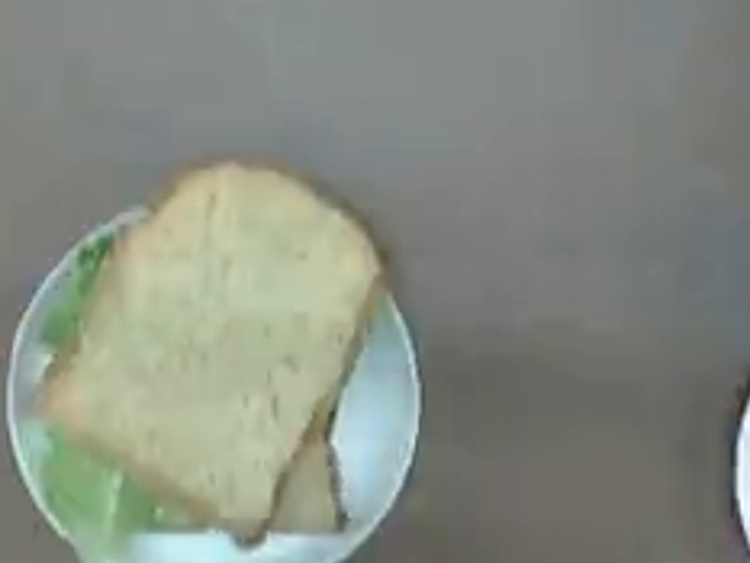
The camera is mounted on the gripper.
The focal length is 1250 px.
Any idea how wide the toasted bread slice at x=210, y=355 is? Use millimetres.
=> 107 mm.
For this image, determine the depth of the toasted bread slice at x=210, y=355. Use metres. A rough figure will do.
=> 0.50 m.
